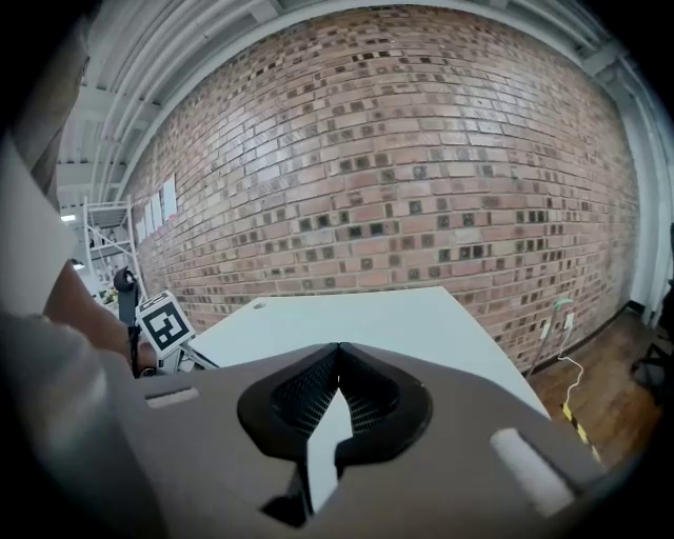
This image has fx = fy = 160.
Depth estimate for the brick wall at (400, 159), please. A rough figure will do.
roughly 47 centimetres
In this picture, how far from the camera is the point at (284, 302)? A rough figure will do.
roughly 61 centimetres
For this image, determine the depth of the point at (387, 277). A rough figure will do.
roughly 58 centimetres
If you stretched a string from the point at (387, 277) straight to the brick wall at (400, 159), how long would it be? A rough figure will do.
roughly 43 centimetres
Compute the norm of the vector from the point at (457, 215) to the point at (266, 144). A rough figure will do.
roughly 81 centimetres
